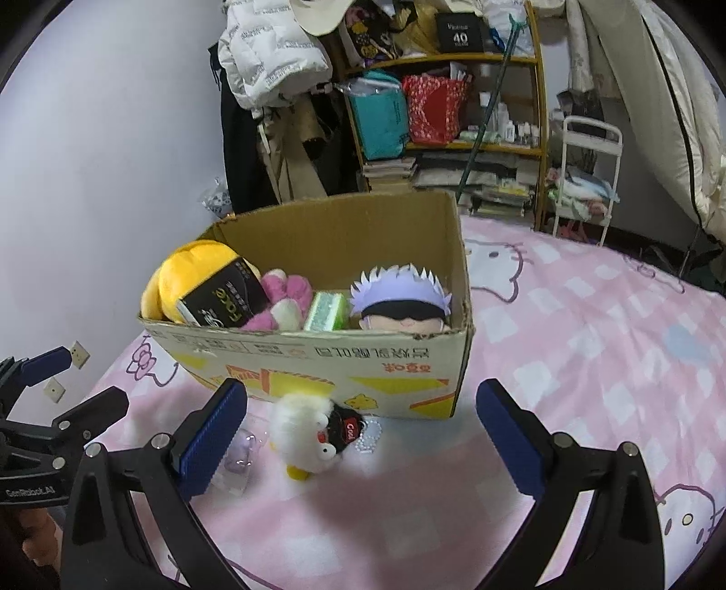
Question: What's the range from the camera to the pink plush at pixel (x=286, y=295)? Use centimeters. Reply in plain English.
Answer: That's 23.9 cm.

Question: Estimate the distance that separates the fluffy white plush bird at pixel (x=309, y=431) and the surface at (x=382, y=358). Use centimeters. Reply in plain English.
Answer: Around 7.9 cm.

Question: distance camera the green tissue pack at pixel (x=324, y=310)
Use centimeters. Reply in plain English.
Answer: Approximately 21.5 cm.

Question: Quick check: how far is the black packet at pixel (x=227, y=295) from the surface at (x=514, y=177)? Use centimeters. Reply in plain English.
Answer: It's about 102.8 cm.

